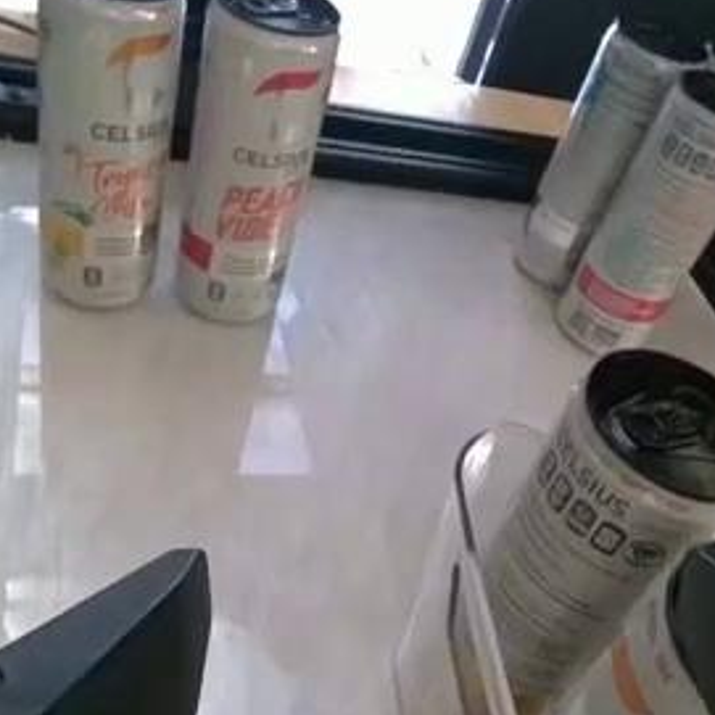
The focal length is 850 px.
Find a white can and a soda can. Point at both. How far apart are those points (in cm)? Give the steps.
White can: pixel (109, 11), depth ≈ 32.1 cm
Soda can: pixel (642, 62), depth ≈ 44.5 cm
Difference across the image ≈ 24.4 cm
Depth difference = 44.5 − 32.1 = 12.4 cm
Total distance = √(difference across the image² + depth difference²) = √(24.4² + 12.4²) = 27.4 cm
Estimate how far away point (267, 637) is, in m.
0.336
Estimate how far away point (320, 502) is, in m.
0.388
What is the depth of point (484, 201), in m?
0.608
